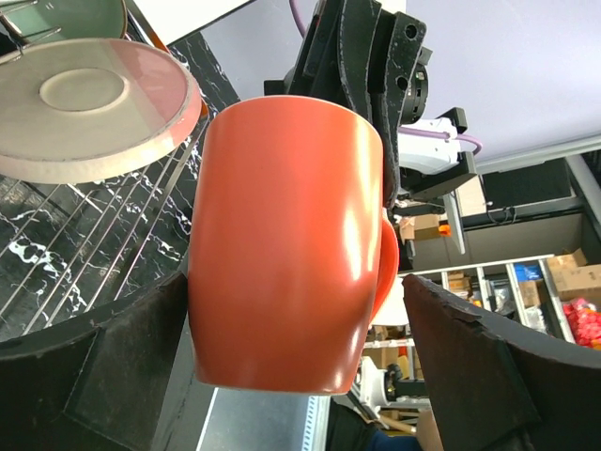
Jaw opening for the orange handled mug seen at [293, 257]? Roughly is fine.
Probably around 9 cm.
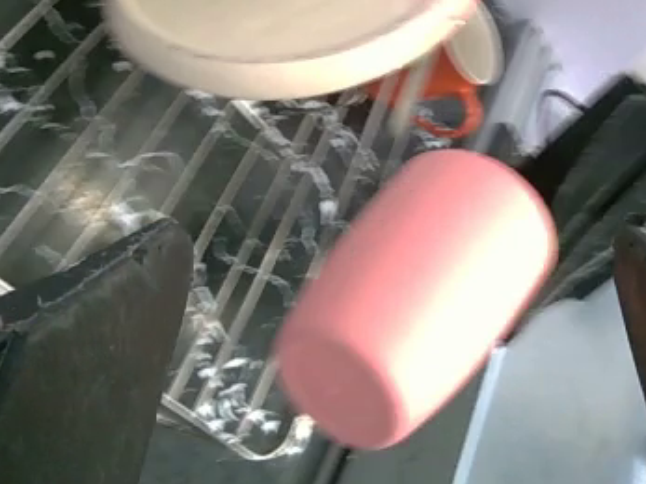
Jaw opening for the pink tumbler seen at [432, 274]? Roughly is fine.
Probably around 7 cm.
